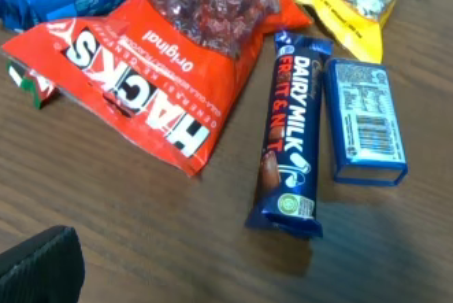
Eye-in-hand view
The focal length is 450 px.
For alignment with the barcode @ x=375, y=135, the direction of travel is right.
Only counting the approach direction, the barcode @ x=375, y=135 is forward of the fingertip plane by 5.7 in.
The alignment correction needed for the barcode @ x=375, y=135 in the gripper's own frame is 2.1 in right and 2.3 in down.
